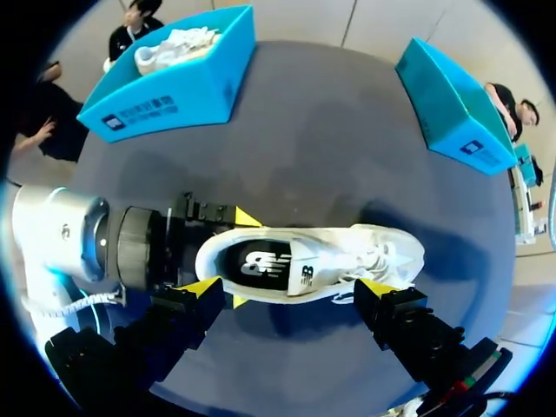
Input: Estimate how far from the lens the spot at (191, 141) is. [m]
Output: Roughly 0.27 meters
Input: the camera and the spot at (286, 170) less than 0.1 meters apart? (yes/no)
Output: No
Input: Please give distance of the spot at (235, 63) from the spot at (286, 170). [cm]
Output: Roughly 23 centimeters
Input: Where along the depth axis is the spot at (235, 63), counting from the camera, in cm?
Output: Roughly 24 centimeters
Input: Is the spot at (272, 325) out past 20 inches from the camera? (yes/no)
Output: No
